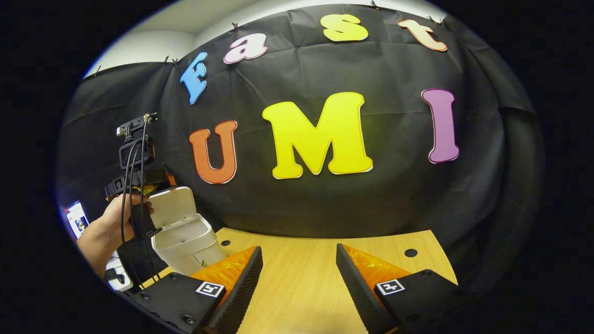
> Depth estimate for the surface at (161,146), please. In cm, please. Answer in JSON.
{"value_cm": 72}
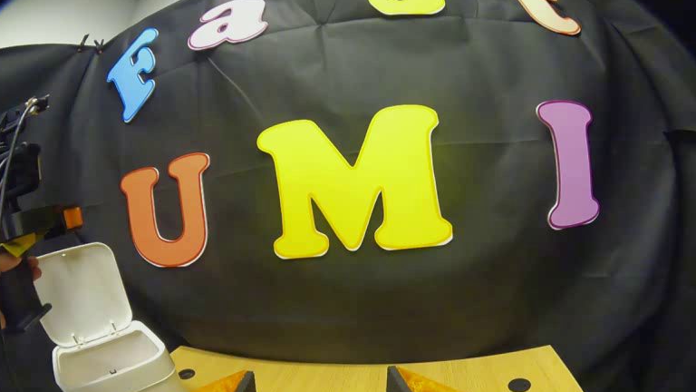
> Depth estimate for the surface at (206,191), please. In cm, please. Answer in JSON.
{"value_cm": 63}
